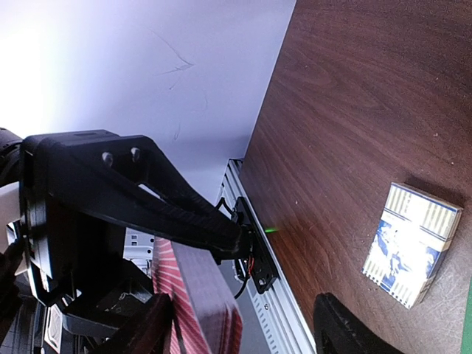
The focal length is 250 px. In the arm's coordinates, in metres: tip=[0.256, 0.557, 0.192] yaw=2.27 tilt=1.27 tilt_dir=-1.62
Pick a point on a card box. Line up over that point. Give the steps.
Card box: pixel (412, 244)
Spot straight below the gripper: (425, 264)
Offset right in the image ≈ -0.011 m
Offset up in the image ≈ 0.018 m
Image right, in the arm's axes = (cos(yaw), sin(yaw)) = (cos(2.27), sin(2.27)) = (-0.644, 0.765)
Image up, in the arm's axes = (-sin(yaw), cos(yaw)) = (-0.765, -0.644)
Move = offset right · image right + offset up · image up = -0.011 · (-0.644, 0.765) + 0.018 · (-0.765, -0.644) = (-0.007, -0.020) m
Target = tip + move = (0.256, 0.557) + (-0.007, -0.020) = (0.249, 0.537) m
Distance to move = √((-0.007)² + (-0.020)²) = 0.021 m
Already lined up (within 0.02 m)? 0.021 ≥ 0.02, so no
